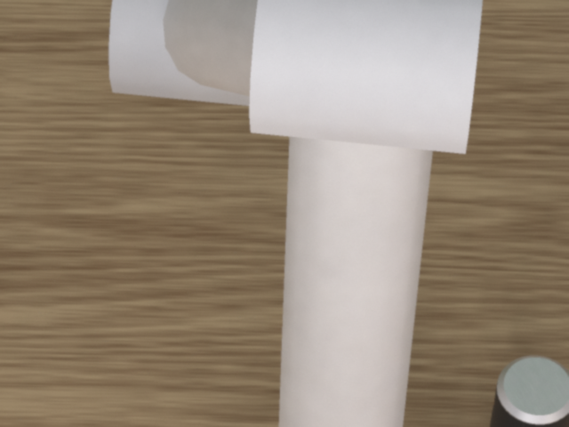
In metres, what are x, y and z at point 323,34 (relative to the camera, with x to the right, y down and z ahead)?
(0.018, -0.081, 0.989)

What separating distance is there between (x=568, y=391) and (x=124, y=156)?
1.475 ft

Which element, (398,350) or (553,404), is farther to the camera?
(553,404)

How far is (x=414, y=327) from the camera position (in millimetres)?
1629

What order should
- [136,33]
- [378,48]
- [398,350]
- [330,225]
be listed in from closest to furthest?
1. [378,48]
2. [330,225]
3. [398,350]
4. [136,33]

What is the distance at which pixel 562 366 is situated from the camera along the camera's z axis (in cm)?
145.6

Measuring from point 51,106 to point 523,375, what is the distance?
0.50m

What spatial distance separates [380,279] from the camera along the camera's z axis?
1.11 m

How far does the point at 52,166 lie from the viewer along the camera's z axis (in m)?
1.71

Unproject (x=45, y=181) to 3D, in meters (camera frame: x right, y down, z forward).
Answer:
(-0.187, -0.025, 1.705)

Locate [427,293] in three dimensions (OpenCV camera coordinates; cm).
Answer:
(10.8, 6.0, 164.8)

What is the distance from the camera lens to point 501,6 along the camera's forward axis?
1815mm

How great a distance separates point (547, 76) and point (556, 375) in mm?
391

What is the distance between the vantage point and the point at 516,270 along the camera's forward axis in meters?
1.66

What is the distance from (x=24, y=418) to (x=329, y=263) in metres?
0.54

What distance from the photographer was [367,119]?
100.5 centimetres

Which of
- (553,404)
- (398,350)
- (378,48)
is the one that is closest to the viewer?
(378,48)

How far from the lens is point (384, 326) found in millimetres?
1143

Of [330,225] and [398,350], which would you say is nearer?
[330,225]

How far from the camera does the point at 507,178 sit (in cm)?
171.1

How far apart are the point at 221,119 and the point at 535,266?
0.28 meters

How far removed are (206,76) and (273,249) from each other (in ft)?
1.55

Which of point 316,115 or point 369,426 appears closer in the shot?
point 316,115
